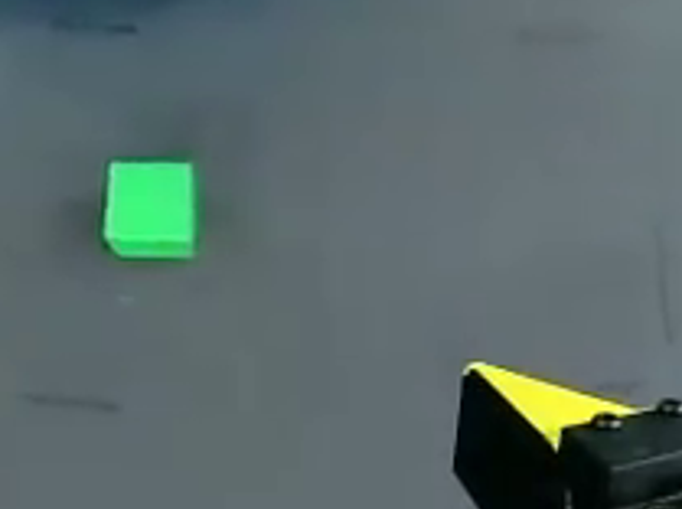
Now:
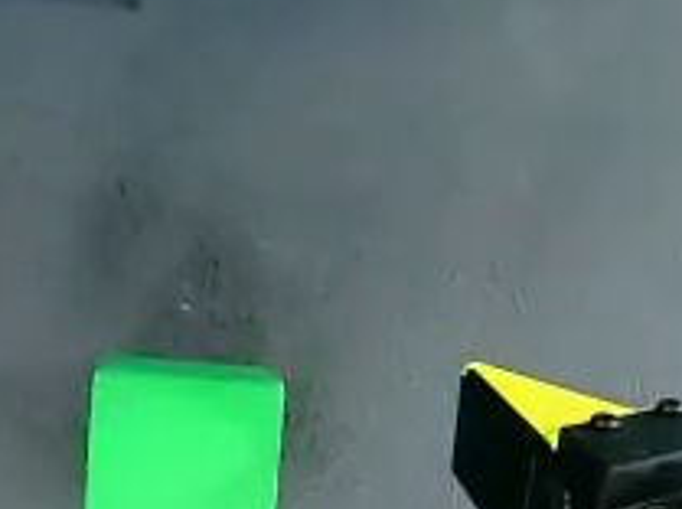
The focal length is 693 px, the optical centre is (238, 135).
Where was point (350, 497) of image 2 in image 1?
[248, 246]
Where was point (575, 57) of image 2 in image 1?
[358, 35]
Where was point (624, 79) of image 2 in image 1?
[389, 43]
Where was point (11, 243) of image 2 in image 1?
[83, 138]
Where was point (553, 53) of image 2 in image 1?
[344, 35]
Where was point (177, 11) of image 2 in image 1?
[156, 33]
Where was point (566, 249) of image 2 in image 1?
[354, 125]
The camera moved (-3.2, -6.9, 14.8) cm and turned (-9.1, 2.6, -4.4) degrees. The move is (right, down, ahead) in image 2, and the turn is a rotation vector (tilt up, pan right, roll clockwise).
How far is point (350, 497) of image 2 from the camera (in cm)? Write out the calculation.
Same point in image 1: (248, 246)
Lens distortion: too large to triangulate
Depth by eye ≈ 11.8 cm
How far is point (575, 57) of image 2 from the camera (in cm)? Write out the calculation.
Same point in image 1: (358, 35)
Lens distortion: too large to triangulate
Depth by eye ≈ 14.1 cm
